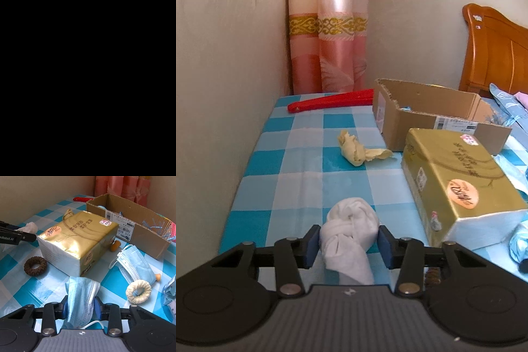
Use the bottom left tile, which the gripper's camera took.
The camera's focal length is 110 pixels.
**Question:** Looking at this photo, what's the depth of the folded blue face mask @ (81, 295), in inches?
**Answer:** about 4.9 in

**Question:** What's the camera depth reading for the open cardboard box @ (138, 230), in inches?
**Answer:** about 9.1 in

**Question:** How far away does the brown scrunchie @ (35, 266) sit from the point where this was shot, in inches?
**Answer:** about 8.2 in

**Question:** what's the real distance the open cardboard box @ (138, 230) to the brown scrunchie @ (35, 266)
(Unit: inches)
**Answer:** about 9.3 in

